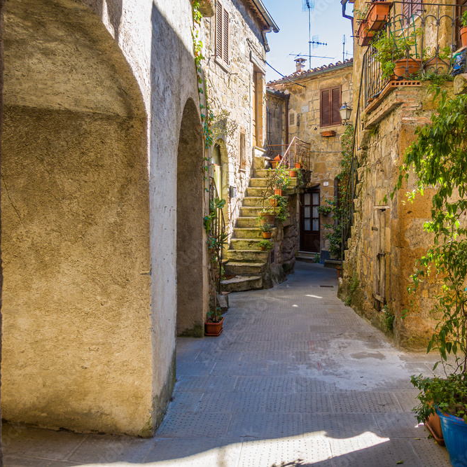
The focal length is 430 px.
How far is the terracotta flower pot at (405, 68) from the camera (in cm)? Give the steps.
Endpoints: (394, 68), (420, 68)
Physical size ~ 31.8 cm
Size in the image = 420 - 394 = 26 px
Depth = focal length * physical size / size in the image = 430 * 31.8 / 26 = 525.9 cm
